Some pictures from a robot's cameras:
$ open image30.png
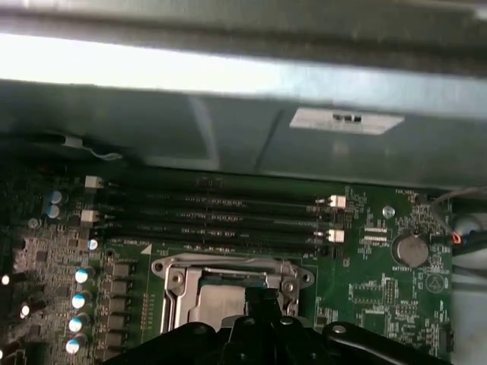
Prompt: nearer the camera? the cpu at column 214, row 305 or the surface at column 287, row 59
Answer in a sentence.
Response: Of the cpu at column 214, row 305 and the surface at column 287, row 59, the shallower in depth is the surface at column 287, row 59.

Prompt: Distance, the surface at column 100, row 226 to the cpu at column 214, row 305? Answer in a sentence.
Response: The estimated distance from the cpu at column 214, row 305 to the surface at column 100, row 226 is 3.3 inches.

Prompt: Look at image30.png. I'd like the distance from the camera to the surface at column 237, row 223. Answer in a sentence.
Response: From where the picture was taken, the surface at column 237, row 223 is about 7.6 inches away.

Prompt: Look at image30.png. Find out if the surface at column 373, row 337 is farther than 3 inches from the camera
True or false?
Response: True.

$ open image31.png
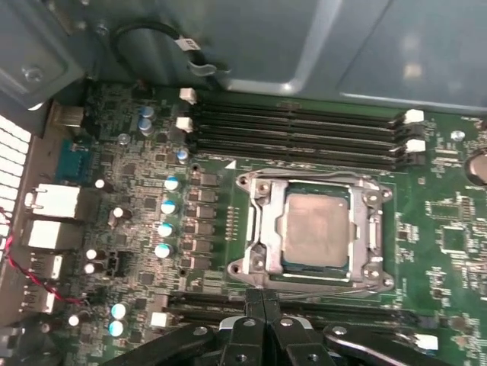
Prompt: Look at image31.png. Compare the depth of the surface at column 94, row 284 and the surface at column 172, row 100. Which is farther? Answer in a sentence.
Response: Between the surface at column 94, row 284 and the surface at column 172, row 100, the one lying at greater depth is the surface at column 172, row 100.

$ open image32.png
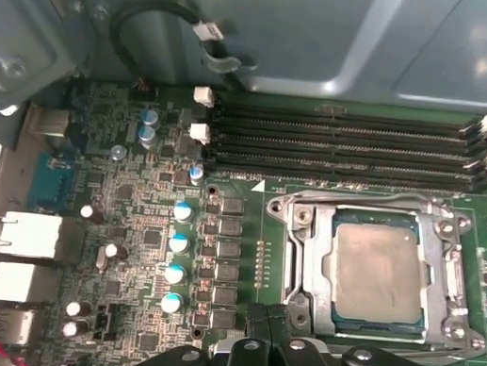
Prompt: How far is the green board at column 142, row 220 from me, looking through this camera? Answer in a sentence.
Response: From the viewpoint of this photo, the green board at column 142, row 220 is 7.1 inches away.

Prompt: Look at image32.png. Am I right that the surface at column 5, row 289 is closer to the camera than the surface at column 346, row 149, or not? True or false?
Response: True.

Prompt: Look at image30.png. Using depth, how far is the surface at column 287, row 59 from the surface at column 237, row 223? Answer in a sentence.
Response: Between the surface at column 287, row 59 and the surface at column 237, row 223, the distance is 5.9 inches.

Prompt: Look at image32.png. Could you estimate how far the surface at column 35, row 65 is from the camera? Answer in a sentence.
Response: The camera depth at the surface at column 35, row 65 is 5.3 inches.

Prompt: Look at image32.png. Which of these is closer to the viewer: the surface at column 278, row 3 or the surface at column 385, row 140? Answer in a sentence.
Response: When the surface at column 278, row 3 and the surface at column 385, row 140 are compared by distance to the camera, the closer is the surface at column 278, row 3.

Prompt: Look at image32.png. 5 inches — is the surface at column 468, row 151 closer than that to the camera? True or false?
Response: False.

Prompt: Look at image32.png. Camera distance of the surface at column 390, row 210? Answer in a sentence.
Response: The surface at column 390, row 210 lies at roughly 7.2 inches from the camera.

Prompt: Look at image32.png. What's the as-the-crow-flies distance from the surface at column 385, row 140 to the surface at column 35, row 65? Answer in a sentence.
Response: The straight-line distance between the surface at column 385, row 140 and the surface at column 35, row 65 is 6.5 inches.

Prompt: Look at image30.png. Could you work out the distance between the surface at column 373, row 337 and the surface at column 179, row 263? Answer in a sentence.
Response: The actual distance between the surface at column 373, row 337 and the surface at column 179, row 263 is close to 4.7 inches.

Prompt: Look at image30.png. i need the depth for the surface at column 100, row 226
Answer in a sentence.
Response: The distance from the camera to the surface at column 100, row 226 is 7.2 inches.

